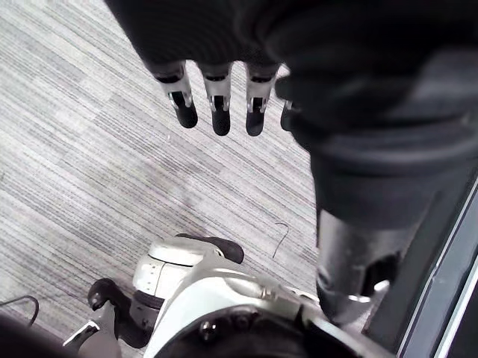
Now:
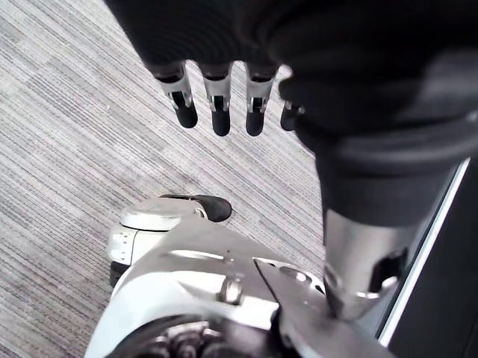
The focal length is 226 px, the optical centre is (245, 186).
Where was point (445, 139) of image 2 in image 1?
on the gripper
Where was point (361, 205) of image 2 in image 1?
on the gripper
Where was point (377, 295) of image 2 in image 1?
on the gripper
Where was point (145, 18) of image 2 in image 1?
on the gripper
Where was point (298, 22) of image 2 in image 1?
on the gripper
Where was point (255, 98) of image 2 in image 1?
on the gripper
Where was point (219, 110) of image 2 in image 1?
on the gripper
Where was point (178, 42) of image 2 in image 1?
on the gripper
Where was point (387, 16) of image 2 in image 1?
on the gripper
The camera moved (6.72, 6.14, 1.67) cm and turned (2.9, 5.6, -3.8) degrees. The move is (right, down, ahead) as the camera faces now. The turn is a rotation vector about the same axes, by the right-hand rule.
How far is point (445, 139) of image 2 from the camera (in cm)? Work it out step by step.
Match in image 1: it moves with the camera, so can't triangulate
Estimated depth ~ 4.7 cm
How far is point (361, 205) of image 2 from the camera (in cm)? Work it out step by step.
Match in image 1: it moves with the camera, so can't triangulate
Estimated depth ~ 5.7 cm
